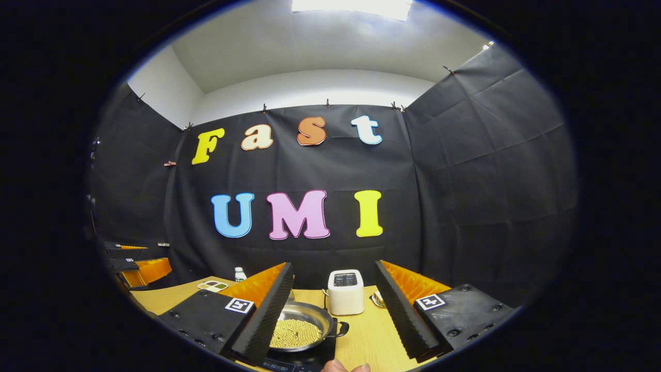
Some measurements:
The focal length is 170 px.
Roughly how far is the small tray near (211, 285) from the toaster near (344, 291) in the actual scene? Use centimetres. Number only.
83.3

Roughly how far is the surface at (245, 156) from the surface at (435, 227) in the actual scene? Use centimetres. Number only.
135.8

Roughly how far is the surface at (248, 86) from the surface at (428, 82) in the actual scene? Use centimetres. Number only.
239.8

